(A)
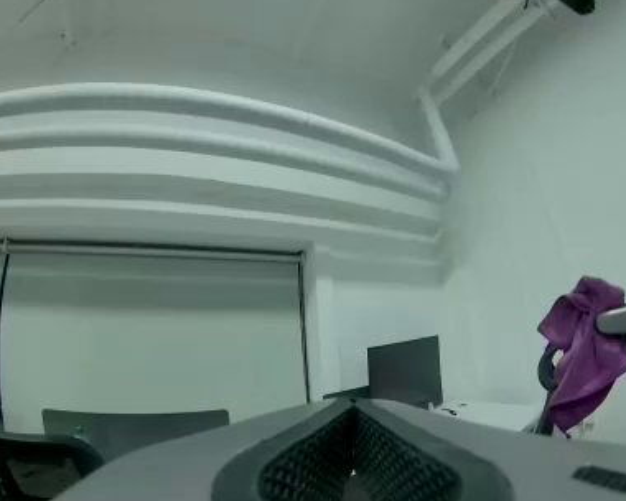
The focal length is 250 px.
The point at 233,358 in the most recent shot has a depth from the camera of 1.19 meters.
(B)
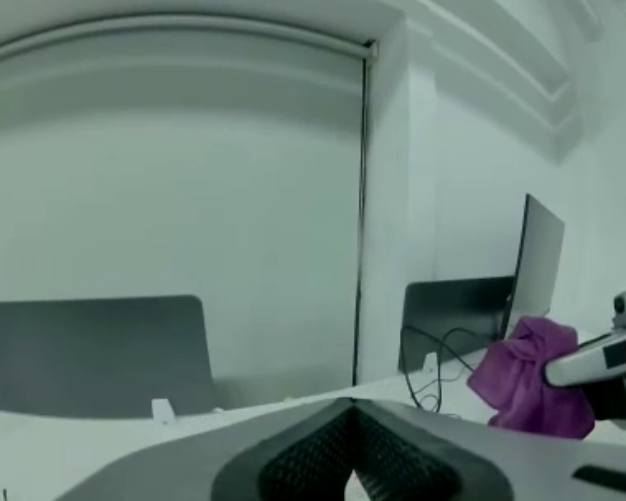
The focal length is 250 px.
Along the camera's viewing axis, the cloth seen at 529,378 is 0.15 meters out.
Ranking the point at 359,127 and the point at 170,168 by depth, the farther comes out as the point at 359,127.
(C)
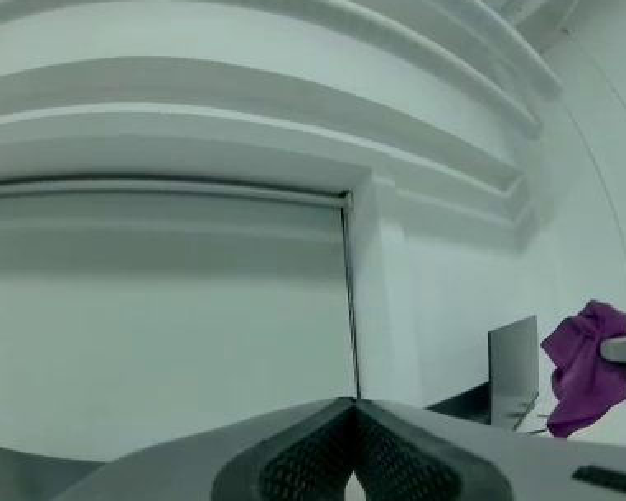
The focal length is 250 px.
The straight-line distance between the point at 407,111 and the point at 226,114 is 0.65 meters.
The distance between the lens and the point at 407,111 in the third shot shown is 0.86 meters.
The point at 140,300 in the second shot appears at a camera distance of 0.37 meters.
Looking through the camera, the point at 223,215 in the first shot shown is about 1.24 meters away.
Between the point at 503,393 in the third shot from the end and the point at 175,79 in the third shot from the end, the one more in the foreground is the point at 503,393 in the third shot from the end.
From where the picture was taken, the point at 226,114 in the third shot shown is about 0.75 meters away.
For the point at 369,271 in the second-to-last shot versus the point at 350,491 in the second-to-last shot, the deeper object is the point at 369,271 in the second-to-last shot.
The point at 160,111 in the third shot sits 0.68 meters from the camera.
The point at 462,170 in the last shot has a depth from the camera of 1.08 meters.
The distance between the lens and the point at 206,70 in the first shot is 1.41 meters.
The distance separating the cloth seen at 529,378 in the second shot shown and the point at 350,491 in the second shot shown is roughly 0.27 meters.
